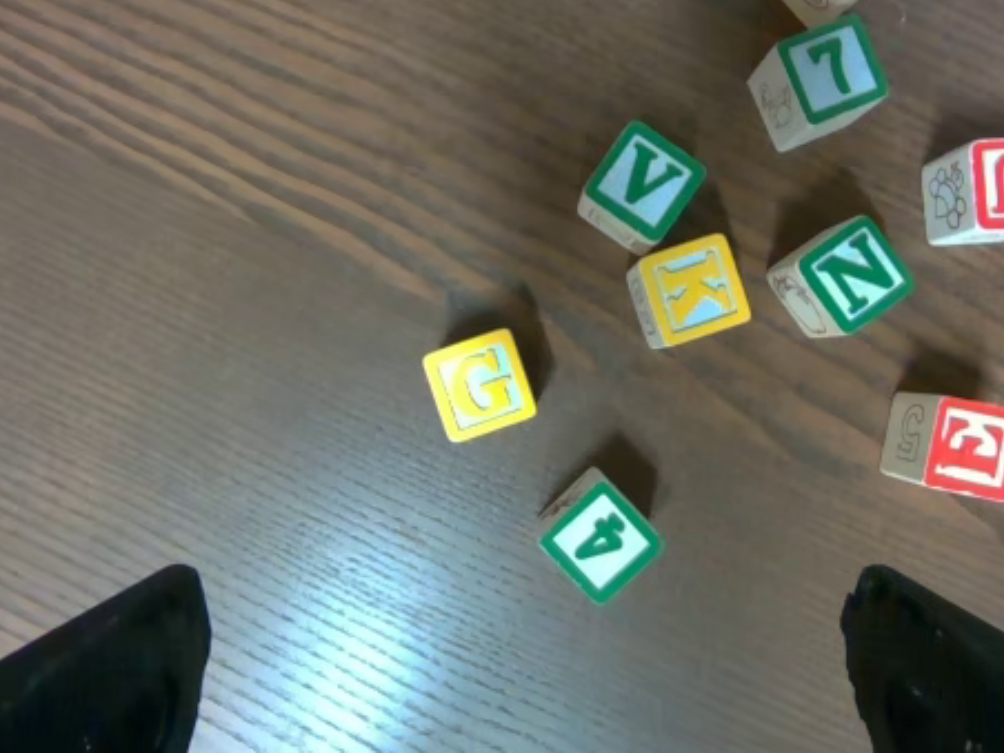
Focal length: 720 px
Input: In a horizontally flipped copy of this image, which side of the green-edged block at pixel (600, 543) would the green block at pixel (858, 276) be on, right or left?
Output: left
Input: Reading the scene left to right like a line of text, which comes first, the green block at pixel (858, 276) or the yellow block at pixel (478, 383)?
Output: the yellow block
